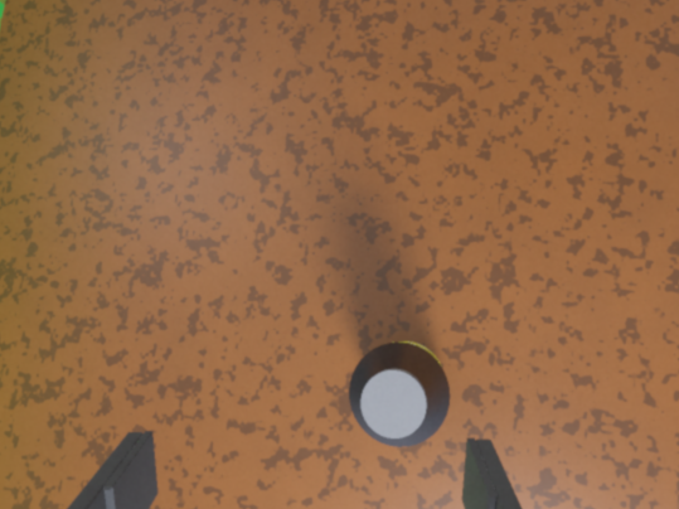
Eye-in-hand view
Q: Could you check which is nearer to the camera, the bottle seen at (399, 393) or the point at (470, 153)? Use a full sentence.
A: In this photo, of the bottle seen at (399, 393) and the point at (470, 153), the one closer to the camera is the bottle seen at (399, 393).
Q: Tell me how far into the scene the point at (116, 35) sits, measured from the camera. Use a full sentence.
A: The z-distance from the camera to the point at (116, 35) is 45.0 centimetres.
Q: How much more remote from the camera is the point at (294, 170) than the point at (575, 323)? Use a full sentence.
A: The depth gap between the point at (575, 323) and the farther point at (294, 170) is 6.1 centimetres.
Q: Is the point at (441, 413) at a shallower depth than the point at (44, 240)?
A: yes
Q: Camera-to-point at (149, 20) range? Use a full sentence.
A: Judging by eye, the point at (149, 20) is 44.6 centimetres from the camera.
